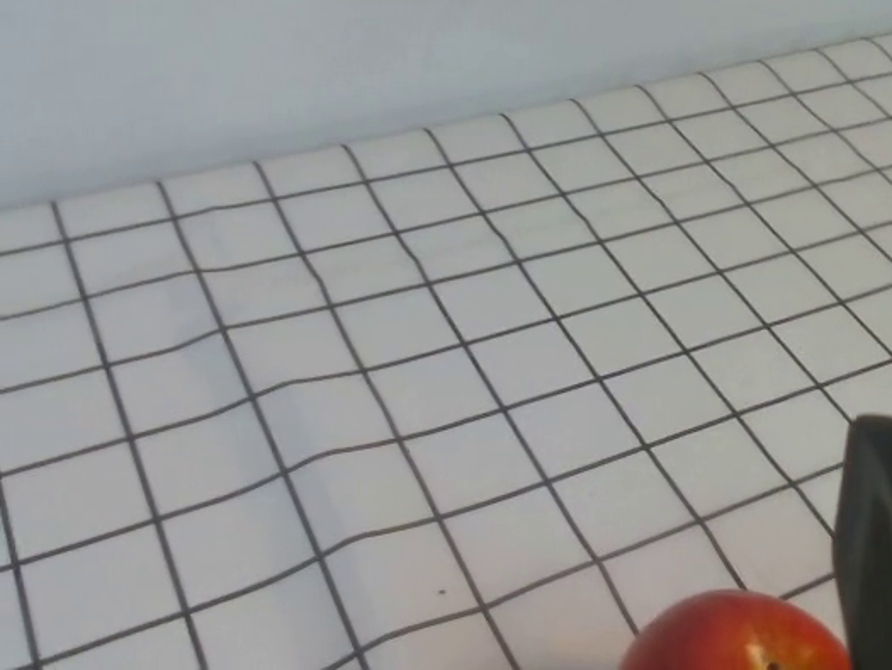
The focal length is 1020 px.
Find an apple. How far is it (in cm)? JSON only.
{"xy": [734, 635], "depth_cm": 30.3}
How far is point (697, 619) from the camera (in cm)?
30.8
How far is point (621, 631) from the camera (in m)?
0.370
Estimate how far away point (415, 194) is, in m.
0.533
